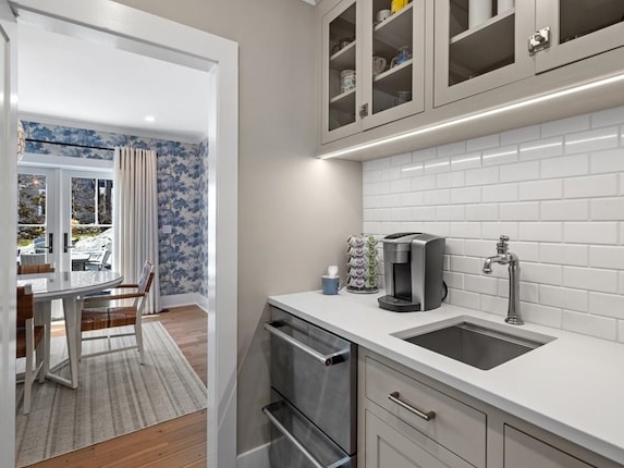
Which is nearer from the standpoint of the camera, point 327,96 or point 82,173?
point 327,96

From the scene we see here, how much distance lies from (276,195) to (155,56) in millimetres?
788

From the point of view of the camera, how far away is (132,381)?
284cm

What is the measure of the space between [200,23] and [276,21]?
395 mm

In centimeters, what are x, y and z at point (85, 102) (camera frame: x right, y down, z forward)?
(-254, -148, 386)

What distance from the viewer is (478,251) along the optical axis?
4.63 feet

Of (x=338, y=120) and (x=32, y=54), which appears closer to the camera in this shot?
(x=338, y=120)

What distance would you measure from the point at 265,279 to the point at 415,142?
96cm

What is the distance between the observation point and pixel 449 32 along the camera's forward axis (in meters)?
1.10

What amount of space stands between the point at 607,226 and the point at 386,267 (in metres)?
0.78

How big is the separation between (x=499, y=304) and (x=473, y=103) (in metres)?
0.79

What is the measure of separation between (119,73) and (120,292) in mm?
3009

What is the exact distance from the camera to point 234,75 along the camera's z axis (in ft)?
5.06

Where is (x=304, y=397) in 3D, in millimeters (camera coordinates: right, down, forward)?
(-29, 674, 1419)

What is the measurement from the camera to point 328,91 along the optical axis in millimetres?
1701

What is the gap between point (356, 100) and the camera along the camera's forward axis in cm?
151

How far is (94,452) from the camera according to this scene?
201cm

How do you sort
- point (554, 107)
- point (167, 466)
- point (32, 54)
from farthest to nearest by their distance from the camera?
point (32, 54) → point (167, 466) → point (554, 107)

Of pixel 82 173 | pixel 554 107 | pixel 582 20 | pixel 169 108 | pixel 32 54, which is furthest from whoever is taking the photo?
pixel 82 173

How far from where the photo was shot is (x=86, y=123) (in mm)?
4647

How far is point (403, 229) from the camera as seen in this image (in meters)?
1.75

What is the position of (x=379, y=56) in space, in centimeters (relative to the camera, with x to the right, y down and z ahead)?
(29, -76, 141)
